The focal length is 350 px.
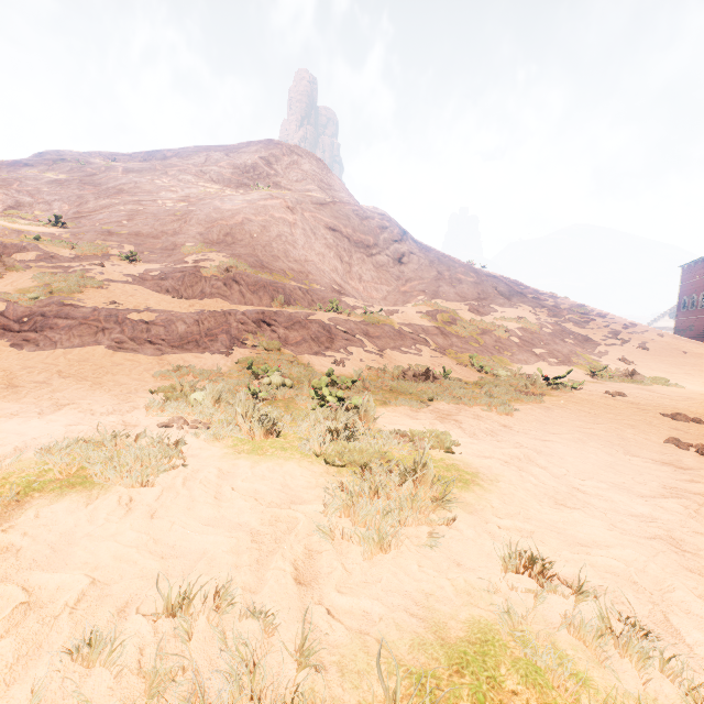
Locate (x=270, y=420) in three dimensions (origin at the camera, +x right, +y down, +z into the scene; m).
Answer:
(-0.98, 0.82, 4.21)

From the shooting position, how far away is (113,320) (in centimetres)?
889

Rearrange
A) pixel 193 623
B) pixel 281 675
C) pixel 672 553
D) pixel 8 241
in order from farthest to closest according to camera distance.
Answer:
pixel 8 241 → pixel 672 553 → pixel 193 623 → pixel 281 675

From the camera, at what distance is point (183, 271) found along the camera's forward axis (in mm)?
12695

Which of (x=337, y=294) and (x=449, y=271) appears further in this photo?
(x=449, y=271)

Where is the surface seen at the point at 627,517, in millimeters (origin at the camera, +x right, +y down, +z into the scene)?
(2141, 1286, 2734)

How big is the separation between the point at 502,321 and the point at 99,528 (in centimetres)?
1872

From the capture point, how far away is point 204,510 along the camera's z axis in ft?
7.93

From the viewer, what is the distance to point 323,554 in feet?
6.66

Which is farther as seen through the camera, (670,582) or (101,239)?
(101,239)

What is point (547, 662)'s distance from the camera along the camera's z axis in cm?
141

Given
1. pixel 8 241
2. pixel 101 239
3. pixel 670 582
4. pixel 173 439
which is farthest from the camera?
pixel 101 239

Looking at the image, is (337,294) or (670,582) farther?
(337,294)

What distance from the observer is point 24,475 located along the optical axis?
2.71 meters

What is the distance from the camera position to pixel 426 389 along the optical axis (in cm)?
739

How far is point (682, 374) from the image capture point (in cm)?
1477

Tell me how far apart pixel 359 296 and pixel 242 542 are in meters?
17.8

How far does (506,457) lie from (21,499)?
4.26 metres

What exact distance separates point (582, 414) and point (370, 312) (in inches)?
357

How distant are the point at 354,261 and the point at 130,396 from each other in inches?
673

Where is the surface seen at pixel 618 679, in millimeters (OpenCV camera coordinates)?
(1023, 1256, 1351)

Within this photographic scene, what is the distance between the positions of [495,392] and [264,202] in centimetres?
1731

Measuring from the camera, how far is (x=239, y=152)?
35219 millimetres
